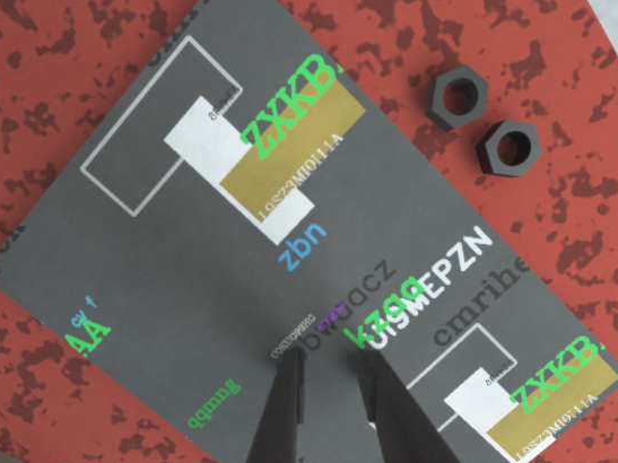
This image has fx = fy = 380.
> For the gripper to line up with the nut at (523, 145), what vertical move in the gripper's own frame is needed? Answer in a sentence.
The up/down offset of the nut at (523, 145) from the tool axis, in the gripper's frame, is 8.9 cm up.
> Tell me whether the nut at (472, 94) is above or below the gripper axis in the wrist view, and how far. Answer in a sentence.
From the hand camera's perspective, the nut at (472, 94) is offset from the gripper centerline by 10.7 cm up.
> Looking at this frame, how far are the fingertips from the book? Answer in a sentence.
The distance separating the book from the fingertips is 5.0 cm.
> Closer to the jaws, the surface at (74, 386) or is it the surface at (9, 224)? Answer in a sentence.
Between the surface at (74, 386) and the surface at (9, 224), the end effector is closest to the surface at (74, 386).
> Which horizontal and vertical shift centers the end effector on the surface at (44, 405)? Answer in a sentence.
Relative to where the gripper currently aims, the surface at (44, 405) lies 13.0 cm left and 2.5 cm down.
